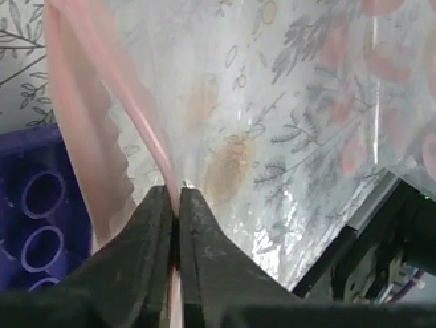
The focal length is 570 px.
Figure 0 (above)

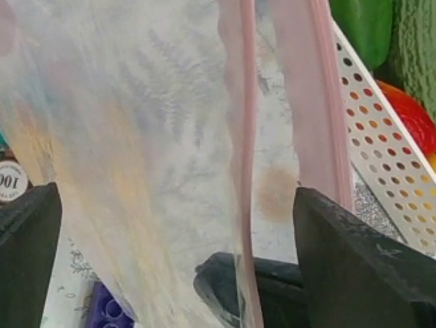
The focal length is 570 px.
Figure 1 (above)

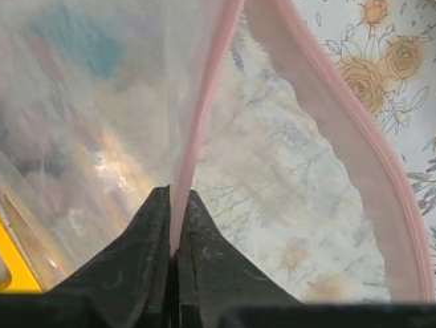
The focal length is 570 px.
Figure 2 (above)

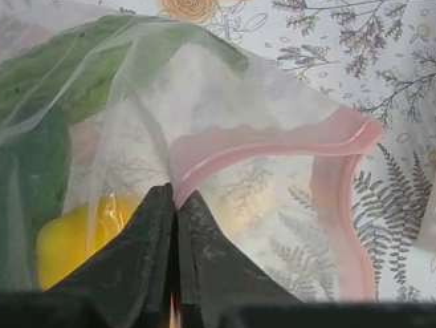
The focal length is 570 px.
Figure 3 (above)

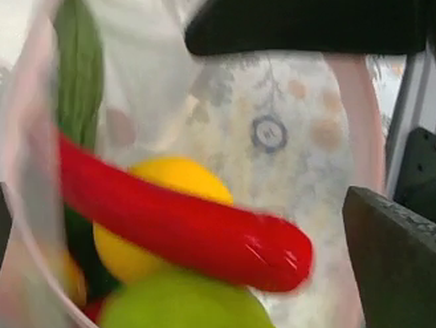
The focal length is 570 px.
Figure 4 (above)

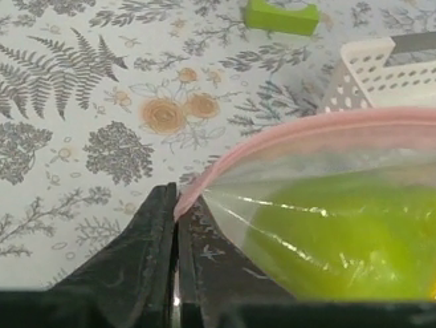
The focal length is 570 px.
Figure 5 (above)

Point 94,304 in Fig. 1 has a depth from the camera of 38.6 centimeters.
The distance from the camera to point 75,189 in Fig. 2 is 31.5 centimeters.
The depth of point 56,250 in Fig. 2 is 32.7 centimeters.
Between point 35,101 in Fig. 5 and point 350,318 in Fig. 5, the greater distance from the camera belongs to point 35,101 in Fig. 5.
